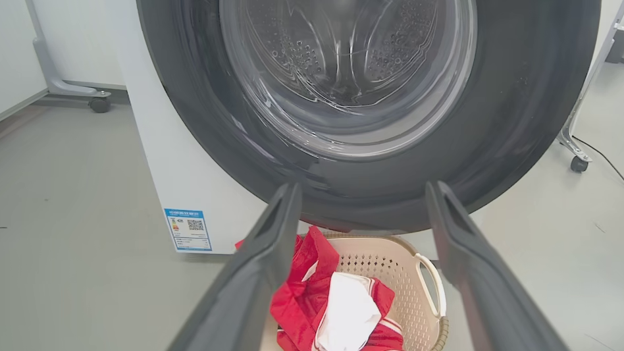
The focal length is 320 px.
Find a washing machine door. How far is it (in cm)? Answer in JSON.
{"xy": [529, 70], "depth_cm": 29.5}
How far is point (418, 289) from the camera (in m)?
0.488
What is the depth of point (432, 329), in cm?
44.0
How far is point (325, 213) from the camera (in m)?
0.429
